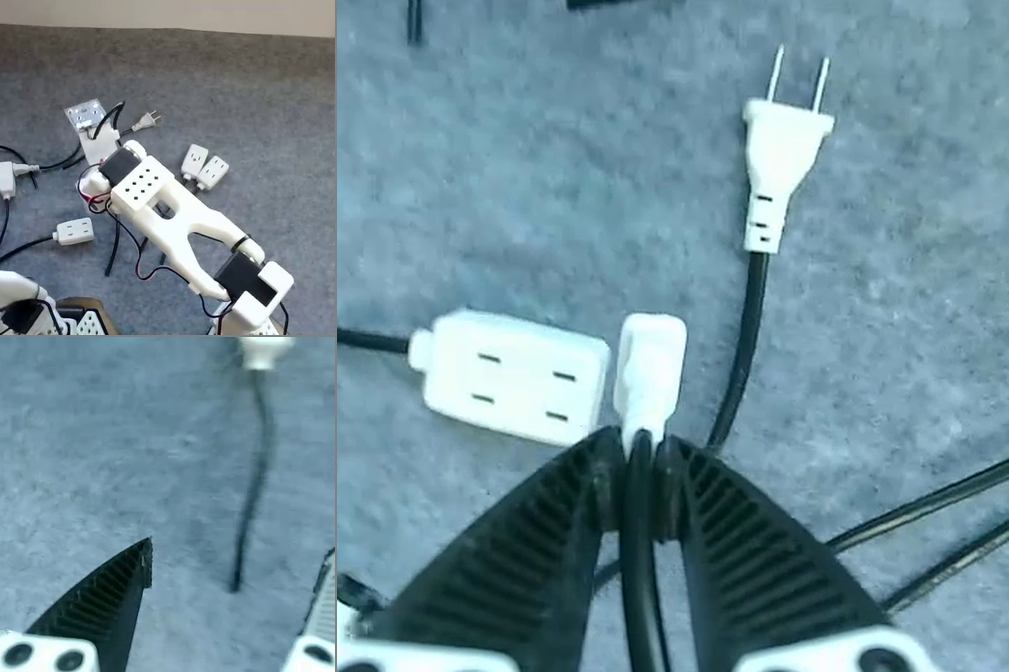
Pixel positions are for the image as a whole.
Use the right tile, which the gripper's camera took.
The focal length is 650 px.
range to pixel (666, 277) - 19.3 centimeters.
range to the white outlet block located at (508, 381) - 18.4 centimeters.
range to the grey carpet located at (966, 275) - 18.3 centimeters.
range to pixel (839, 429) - 19.5 centimeters.
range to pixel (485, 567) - 9.2 centimeters.
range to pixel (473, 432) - 20.8 centimeters.
